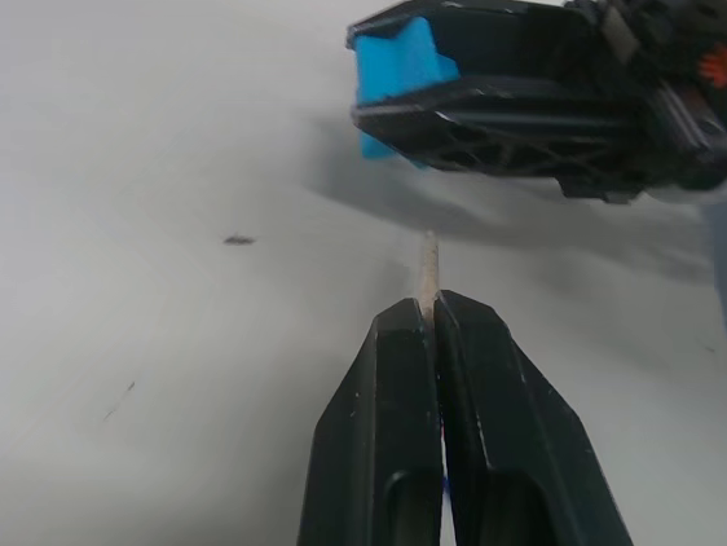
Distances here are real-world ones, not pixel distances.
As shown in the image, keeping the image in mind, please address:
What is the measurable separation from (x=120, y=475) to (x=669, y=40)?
0.511ft

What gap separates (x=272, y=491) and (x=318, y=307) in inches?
1.85

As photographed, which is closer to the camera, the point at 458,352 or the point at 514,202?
the point at 458,352

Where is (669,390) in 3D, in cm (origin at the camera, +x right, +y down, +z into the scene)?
(9.6, 3.7, 15.7)

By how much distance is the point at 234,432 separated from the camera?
0.113 m

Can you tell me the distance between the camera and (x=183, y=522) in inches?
3.96

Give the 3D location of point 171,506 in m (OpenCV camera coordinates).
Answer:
(-0.037, 0.045, 0.101)

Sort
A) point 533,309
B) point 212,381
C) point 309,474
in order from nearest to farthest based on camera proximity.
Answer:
point 309,474 → point 212,381 → point 533,309

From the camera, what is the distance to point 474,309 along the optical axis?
0.083m

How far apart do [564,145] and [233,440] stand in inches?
4.22

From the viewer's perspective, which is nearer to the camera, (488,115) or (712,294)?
(488,115)

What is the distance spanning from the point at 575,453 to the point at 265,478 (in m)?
0.071

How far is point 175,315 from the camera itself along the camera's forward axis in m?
0.125

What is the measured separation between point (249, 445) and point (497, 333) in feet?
0.212

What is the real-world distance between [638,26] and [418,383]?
11.9cm

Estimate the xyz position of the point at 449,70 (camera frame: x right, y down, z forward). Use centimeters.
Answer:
(2.5, -6.0, 15.0)

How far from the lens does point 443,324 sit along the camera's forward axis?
0.083m

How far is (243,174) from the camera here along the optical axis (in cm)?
15.6

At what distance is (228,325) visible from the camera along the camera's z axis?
12.7 cm

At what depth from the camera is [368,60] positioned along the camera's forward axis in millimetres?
138

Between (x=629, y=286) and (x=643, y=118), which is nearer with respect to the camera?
(x=643, y=118)

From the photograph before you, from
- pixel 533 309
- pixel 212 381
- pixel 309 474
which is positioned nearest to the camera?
pixel 309 474

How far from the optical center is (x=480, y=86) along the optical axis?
0.122 m
